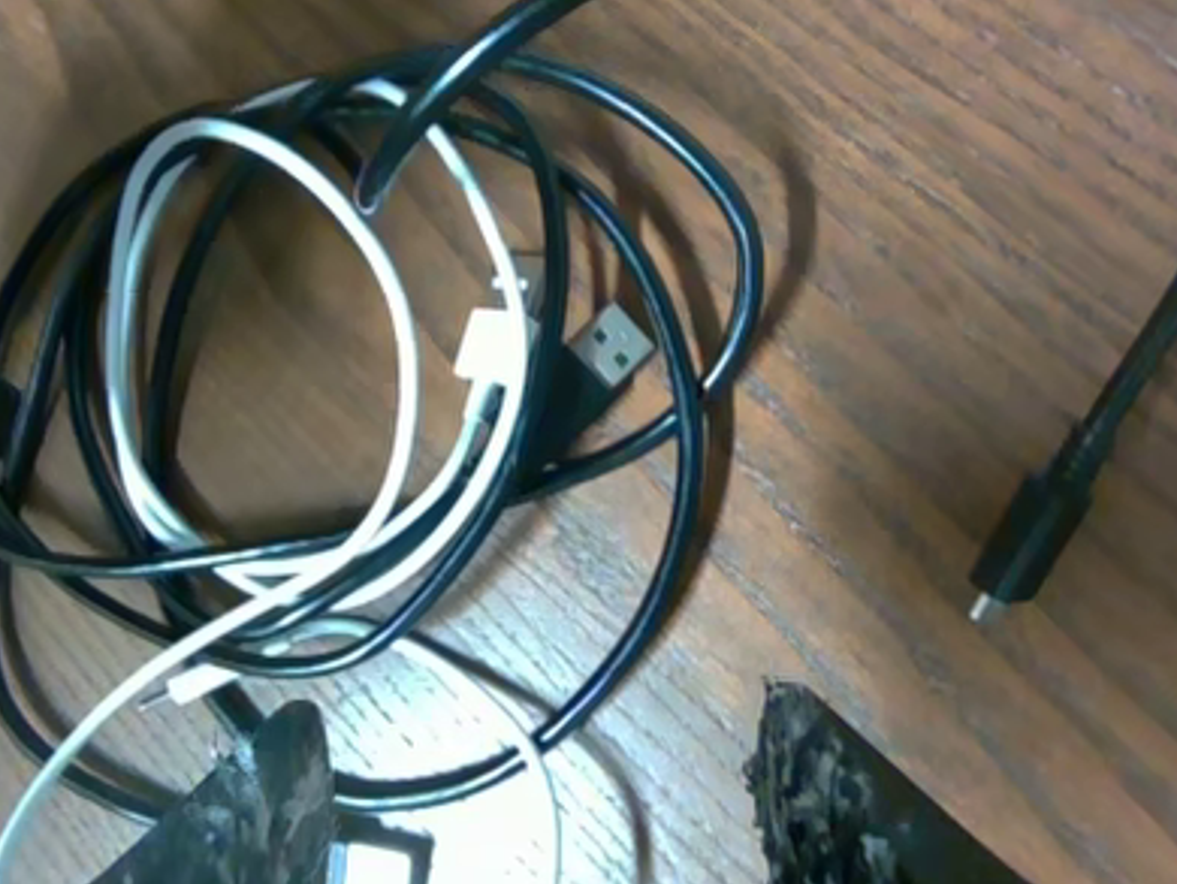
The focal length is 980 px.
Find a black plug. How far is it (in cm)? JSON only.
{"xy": [1042, 520], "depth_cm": 16.4}
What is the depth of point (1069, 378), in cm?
16.9
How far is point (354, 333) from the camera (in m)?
0.210
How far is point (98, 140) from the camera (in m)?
0.236
